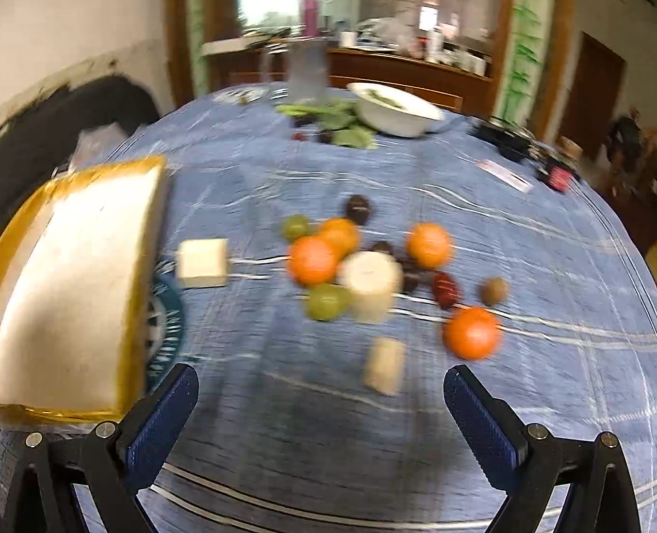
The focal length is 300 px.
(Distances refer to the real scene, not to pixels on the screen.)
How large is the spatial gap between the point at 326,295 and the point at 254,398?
0.072 m

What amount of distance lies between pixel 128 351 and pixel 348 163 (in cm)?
29.7

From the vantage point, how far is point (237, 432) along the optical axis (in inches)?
5.15

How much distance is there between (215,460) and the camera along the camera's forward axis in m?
0.118

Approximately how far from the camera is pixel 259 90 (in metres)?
0.583

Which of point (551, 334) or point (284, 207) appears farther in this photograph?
point (284, 207)

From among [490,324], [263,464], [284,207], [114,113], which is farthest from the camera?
[114,113]

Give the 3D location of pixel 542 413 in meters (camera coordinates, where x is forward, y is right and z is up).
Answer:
(0.138, 0.140, -0.092)

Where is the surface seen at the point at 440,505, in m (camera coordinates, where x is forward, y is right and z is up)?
(0.105, 0.058, -0.118)

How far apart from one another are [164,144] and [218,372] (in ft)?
1.254

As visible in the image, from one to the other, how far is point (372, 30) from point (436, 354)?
1.279 m

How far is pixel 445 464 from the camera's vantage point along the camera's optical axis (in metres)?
0.121

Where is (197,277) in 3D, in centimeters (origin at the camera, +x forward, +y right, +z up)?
(18.4, -8.7, -0.7)

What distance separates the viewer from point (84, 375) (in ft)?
0.447

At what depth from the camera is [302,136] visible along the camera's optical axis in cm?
37.9

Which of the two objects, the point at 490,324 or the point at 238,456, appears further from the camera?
the point at 490,324

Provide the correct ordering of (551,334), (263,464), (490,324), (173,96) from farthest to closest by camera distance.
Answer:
(173,96)
(551,334)
(490,324)
(263,464)

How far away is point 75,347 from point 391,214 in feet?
0.942

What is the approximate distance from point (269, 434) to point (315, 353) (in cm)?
5.5

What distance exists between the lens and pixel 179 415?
80 millimetres

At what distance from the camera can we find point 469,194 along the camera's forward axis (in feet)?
1.032

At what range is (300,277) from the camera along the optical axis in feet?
0.618
